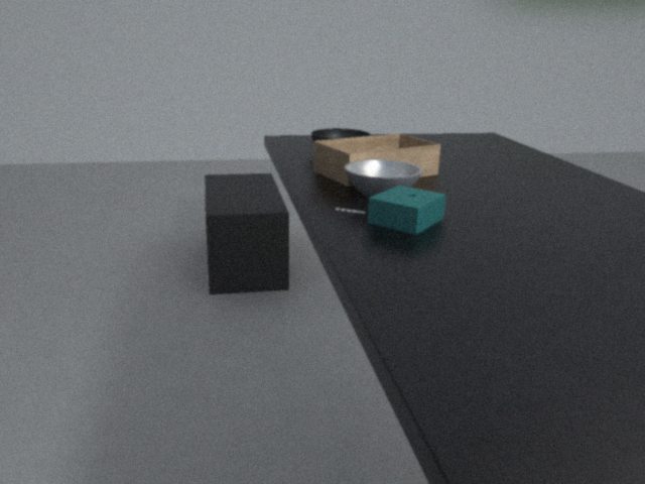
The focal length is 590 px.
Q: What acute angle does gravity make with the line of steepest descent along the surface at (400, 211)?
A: 0 degrees
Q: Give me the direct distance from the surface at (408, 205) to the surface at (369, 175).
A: 0.149 m
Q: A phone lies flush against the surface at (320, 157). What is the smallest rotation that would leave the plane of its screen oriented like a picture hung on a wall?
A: 0 degrees
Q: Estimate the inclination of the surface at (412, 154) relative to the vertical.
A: 0 degrees
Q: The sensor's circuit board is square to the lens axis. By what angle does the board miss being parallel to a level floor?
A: 69 degrees
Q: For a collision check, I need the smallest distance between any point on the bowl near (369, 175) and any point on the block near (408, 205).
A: 0.019 m
